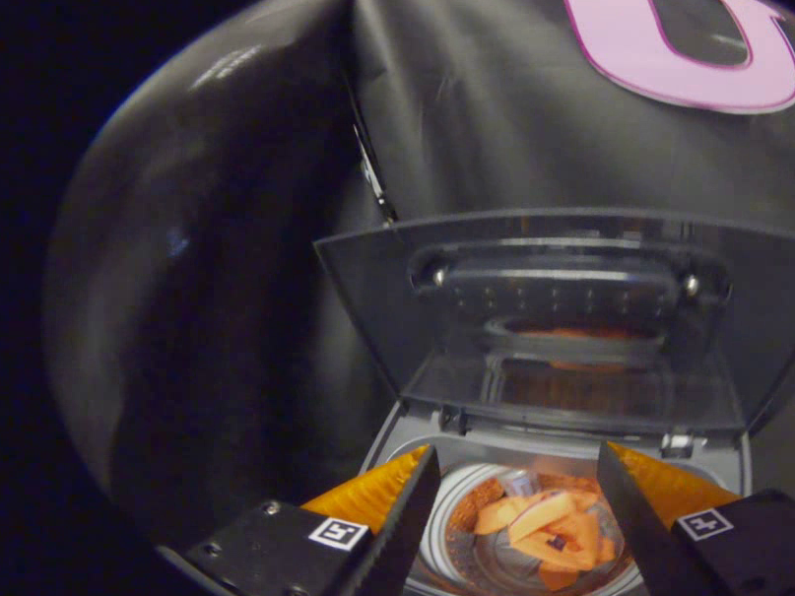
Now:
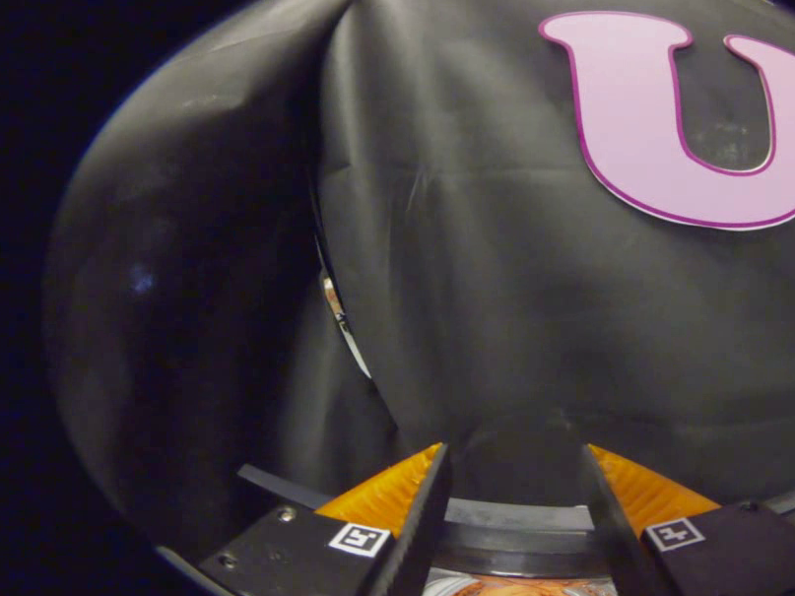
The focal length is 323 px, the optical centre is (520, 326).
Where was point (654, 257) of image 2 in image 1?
[655, 128]
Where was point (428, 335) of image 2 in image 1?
[464, 204]
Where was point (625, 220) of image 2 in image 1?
[625, 99]
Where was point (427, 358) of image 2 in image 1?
[464, 225]
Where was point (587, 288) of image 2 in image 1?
[600, 153]
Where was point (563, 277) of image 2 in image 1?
[579, 145]
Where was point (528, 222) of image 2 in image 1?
[545, 103]
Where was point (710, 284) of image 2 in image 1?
[709, 152]
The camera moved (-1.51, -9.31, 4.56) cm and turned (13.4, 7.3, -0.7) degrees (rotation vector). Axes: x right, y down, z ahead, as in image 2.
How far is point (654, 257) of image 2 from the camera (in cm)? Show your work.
Same point in image 1: (655, 128)
Lens distortion: too large to triangulate
Depth by eye ≈ 26.1 cm
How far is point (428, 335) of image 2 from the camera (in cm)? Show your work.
Same point in image 1: (464, 204)
Lens distortion: too large to triangulate
Depth by eye ≈ 32.9 cm
